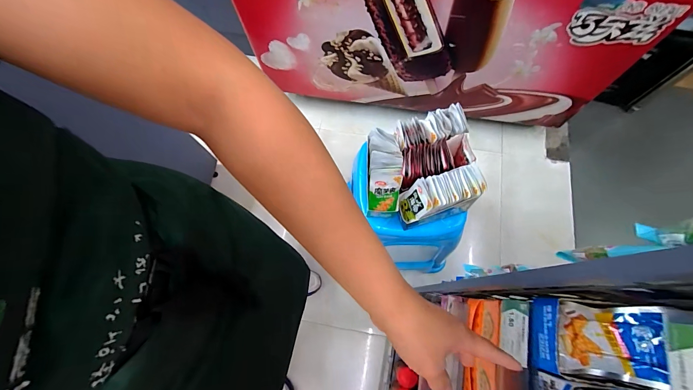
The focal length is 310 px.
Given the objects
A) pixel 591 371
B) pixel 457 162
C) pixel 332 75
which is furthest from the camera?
pixel 332 75

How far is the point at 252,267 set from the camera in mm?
515

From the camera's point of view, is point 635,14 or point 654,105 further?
point 654,105

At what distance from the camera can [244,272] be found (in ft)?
1.584

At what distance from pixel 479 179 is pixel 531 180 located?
30.82 inches

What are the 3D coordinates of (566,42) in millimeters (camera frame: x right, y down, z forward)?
(628, -435, 876)

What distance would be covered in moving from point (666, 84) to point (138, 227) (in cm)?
180.0

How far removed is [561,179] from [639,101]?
0.495 meters

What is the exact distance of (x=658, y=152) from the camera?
1.234 meters

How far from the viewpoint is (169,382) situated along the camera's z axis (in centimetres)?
40.0

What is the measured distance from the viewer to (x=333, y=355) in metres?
1.119

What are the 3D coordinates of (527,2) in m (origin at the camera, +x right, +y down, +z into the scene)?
(0.467, -0.497, 0.789)

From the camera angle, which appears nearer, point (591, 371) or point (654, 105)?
point (591, 371)

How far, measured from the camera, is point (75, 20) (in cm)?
14.3

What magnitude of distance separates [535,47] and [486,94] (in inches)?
9.42

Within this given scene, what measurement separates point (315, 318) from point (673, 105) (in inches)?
66.44

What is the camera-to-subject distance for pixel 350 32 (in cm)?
98.1

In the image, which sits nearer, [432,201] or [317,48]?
[432,201]

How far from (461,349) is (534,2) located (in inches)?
35.28

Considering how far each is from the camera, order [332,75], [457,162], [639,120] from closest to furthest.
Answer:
[457,162], [332,75], [639,120]

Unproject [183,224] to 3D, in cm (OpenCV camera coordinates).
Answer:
(-20.2, 3.7, 38.0)

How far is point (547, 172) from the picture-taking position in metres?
1.285

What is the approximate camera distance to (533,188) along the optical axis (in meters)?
1.257
